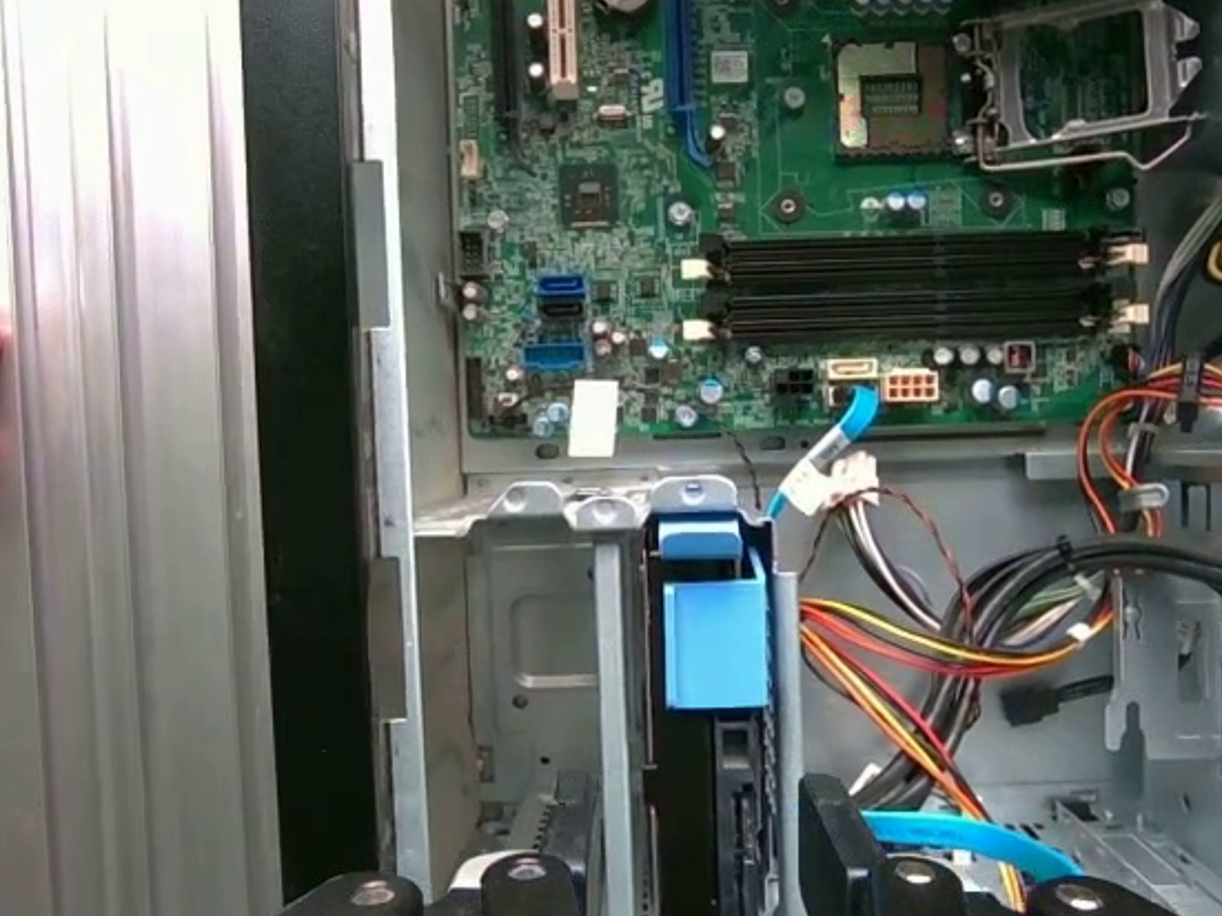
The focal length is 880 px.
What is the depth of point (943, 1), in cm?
30.7
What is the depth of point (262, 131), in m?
0.161
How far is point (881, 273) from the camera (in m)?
0.310
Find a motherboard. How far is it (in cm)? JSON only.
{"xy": [737, 214], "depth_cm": 31.5}
